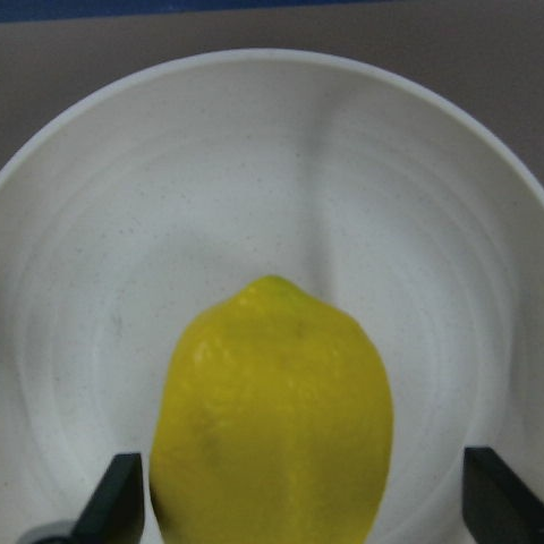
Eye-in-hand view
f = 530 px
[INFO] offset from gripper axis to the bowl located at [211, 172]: left 1.1 inches / up 3.5 inches
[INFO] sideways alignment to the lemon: left 0.4 inches
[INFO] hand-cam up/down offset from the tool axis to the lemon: up 0.9 inches
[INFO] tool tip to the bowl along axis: 0.7 inches
